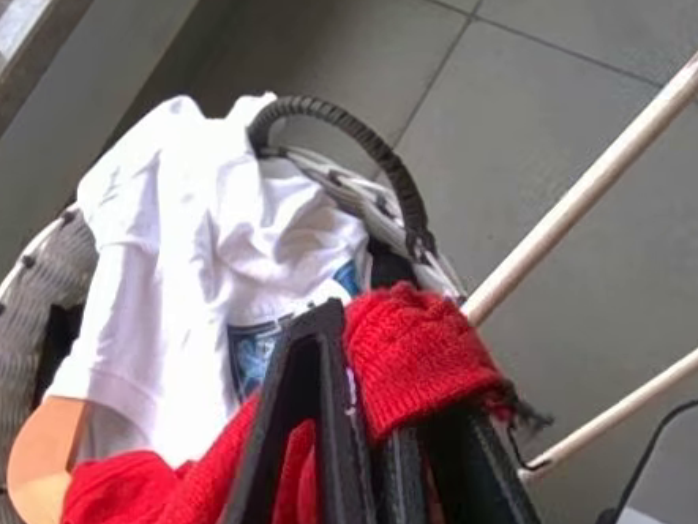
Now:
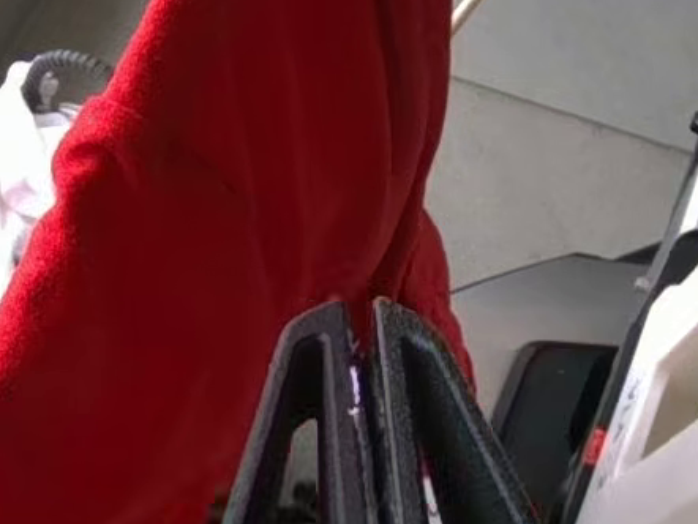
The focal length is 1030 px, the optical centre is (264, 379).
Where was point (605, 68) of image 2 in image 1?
out of view
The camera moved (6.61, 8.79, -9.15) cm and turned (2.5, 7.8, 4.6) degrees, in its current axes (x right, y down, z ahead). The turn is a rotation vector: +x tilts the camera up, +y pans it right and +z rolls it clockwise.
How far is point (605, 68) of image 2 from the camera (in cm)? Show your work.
Same point in image 1: out of view, so can't triangulate
Estimated depth ≈ 114.4 cm
